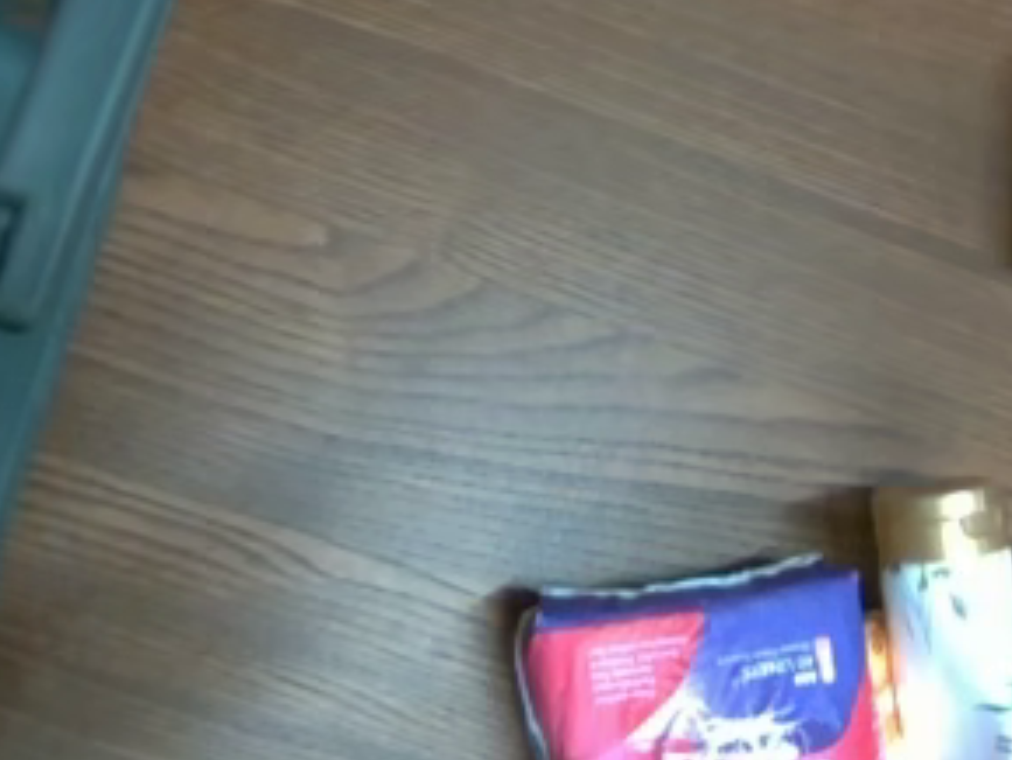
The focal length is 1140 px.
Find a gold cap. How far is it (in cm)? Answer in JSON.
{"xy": [940, 523], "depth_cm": 44.0}
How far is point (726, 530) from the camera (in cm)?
48.5
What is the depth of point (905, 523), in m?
0.457
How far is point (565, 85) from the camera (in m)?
0.497
